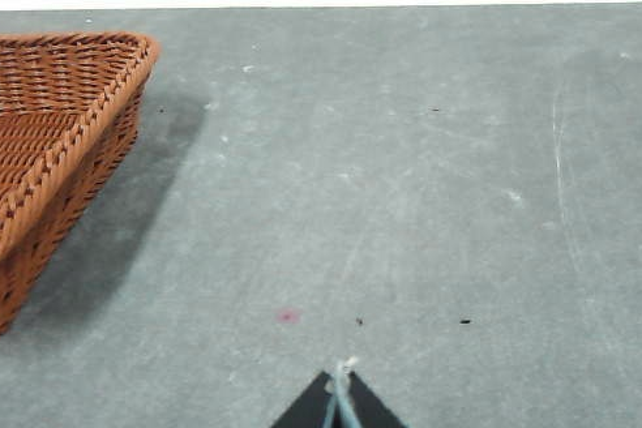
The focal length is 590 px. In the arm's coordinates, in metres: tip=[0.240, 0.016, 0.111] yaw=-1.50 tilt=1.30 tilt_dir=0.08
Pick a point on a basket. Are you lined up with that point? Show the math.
Basket: pixel (8, 167)
Going straight down, the gripper lands: below the image
Offset right in the image ≈ -0.229 m
Offset up in the image ≈ 0.269 m
Image right, in the arm's axes = (cos(yaw), sin(yaw)) = (cos(-1.50), sin(-1.50)) = (0.071, -0.997)
Image up, in the arm's axes = (-sin(yaw), cos(yaw)) = (0.997, 0.071)
Move = offset right · image right + offset up · image up = -0.229 · (0.071, -0.997) + 0.269 · (0.997, 0.071) = (0.252, 0.247) m
Target = tip + move = (0.240, 0.016) + (0.252, 0.247) = (0.492, 0.263) m
Distance to move = √(0.252² + 0.247²) = 0.353 m
Lined up (within 0.02 m)? 0.353 ≥ 0.02, so no
